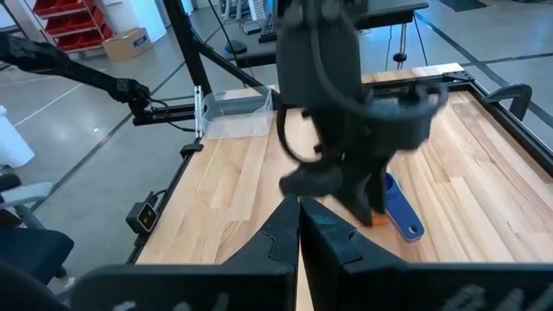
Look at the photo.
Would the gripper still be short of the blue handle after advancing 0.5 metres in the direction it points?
no

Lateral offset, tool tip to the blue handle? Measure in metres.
0.171 metres to the right

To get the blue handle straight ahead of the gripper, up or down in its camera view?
down

